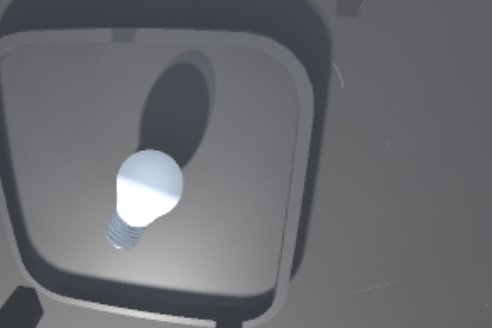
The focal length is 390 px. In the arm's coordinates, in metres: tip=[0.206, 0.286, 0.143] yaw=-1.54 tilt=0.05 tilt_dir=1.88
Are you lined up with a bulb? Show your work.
Bulb: at (142, 195)
Going straight down, the gripper lands at: (163, 219)
Error right in the picture ≈ 0.001 m
Error up in the picture ≈ 0.030 m
Picture right, in the arm's axes = (cos(yaw), sin(yaw)) = (cos(-1.54), sin(-1.54)) = (0.031, -1.000)
Picture up, in the arm's axes = (-sin(yaw), cos(yaw)) = (1.000, 0.031)
Move = error right * picture right + error up * picture up = 0.001 * (0.031, -1.000) + 0.030 * (1.000, 0.031) = (0.030, 0.000) m
Goal = tip + move = (0.206, 0.286) + (0.030, 0.000) = (0.236, 0.286) m
Distance to move = sqrt(0.030^2 + 0.000^2) = 0.030 m
Lined up (within 0.02 m)? 0.030 >= 0.02, so no
